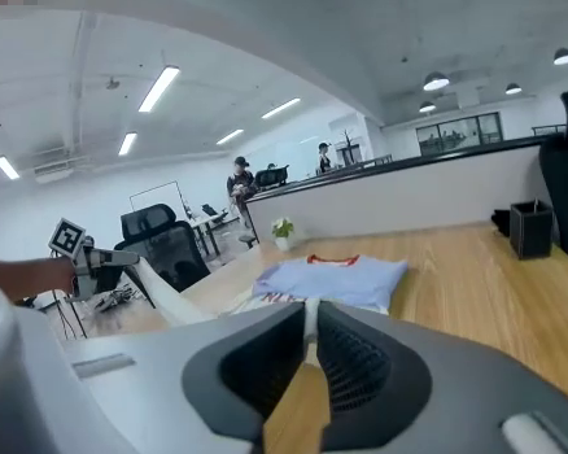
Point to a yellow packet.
I'd need a view that shows the yellow packet, and this one doesn't.
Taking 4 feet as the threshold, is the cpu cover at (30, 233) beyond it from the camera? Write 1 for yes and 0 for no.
I can't find the cpu cover in this picture.
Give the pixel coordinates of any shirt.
(333, 276)
